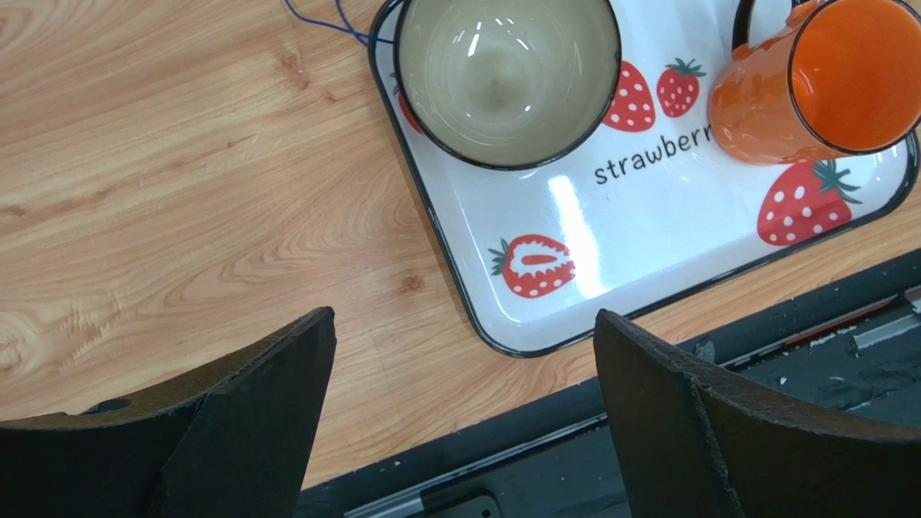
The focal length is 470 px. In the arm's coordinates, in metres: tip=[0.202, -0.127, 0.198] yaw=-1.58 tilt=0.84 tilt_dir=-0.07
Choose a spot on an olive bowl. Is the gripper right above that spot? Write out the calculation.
Olive bowl: pixel (506, 75)
Spot straight below the gripper: (448, 278)
Error right in the picture ≈ 0.038 m
Error up in the picture ≈ 0.140 m
Picture right, in the arm's axes = (cos(yaw), sin(yaw)) = (cos(-1.58), sin(-1.58)) = (-0.009, -1.000)
Picture up, in the arm's axes = (-sin(yaw), cos(yaw)) = (1.000, -0.009)
Move = error right * picture right + error up * picture up = 0.038 * (-0.009, -1.000) + 0.140 * (1.000, -0.009) = (0.140, -0.039) m
Goal = tip + move = (0.202, -0.127) + (0.140, -0.039) = (0.342, -0.166) m
Length of the move = sqrt(0.140^2 + (-0.039)^2) = 0.145 m
Lined up (within 0.02 m)? 0.145 >= 0.02, so no
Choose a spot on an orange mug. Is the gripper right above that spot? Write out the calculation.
Orange mug: pixel (832, 75)
Spot straight below the gripper: (448, 278)
Error right in the picture ≈ 0.253 m
Error up in the picture ≈ 0.139 m
Picture right, in the arm's axes = (cos(yaw), sin(yaw)) = (cos(-1.58), sin(-1.58)) = (-0.009, -1.000)
Picture up, in the arm's axes = (-sin(yaw), cos(yaw)) = (1.000, -0.009)
Move = error right * picture right + error up * picture up = 0.253 * (-0.009, -1.000) + 0.139 * (1.000, -0.009) = (0.137, -0.254) m
Goal = tip + move = (0.202, -0.127) + (0.137, -0.254) = (0.339, -0.381) m
Length of the move = sqrt(0.137^2 + (-0.254)^2) = 0.289 m
Lined up (within 0.02 m)? 0.289 >= 0.02, so no
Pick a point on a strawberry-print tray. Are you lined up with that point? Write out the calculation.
Strawberry-print tray: pixel (649, 237)
Spot straight below the gripper: (448, 278)
Error right in the picture ≈ 0.149 m
Error up in the picture ≈ 0.031 m
Picture right, in the arm's axes = (cos(yaw), sin(yaw)) = (cos(-1.58), sin(-1.58)) = (-0.009, -1.000)
Picture up, in the arm's axes = (-sin(yaw), cos(yaw)) = (1.000, -0.009)
Move = error right * picture right + error up * picture up = 0.149 * (-0.009, -1.000) + 0.031 * (1.000, -0.009) = (0.030, -0.149) m
Goal = tip + move = (0.202, -0.127) + (0.030, -0.149) = (0.232, -0.276) m
Length of the move = sqrt(0.030^2 + (-0.149)^2) = 0.152 m
Lined up (within 0.02 m)? 0.152 >= 0.02, so no
